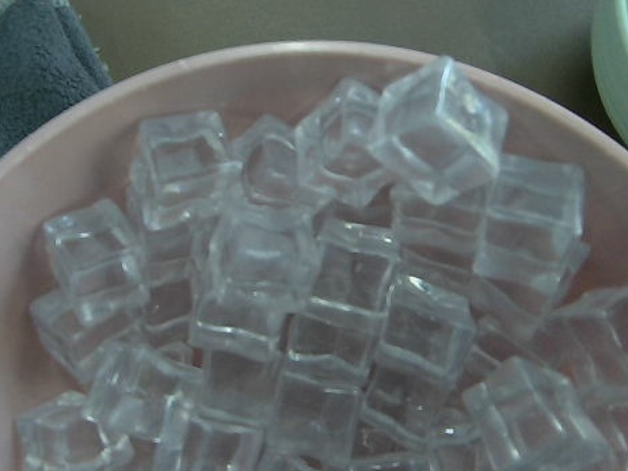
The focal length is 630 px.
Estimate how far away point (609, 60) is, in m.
0.200
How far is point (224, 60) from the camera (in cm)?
14.6
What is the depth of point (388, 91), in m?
0.152
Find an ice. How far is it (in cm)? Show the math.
Location: (438, 132)
Edge pixels: (390, 86), (490, 181)
Size in the image = sqrt((490 - 390)^2 + (181 - 86)^2) = 138 px
Physical size: about 3.4 cm
Distance from the camera = focal length * physical size / size in the image = 630 * 3.4 / 138 = 15.5 cm
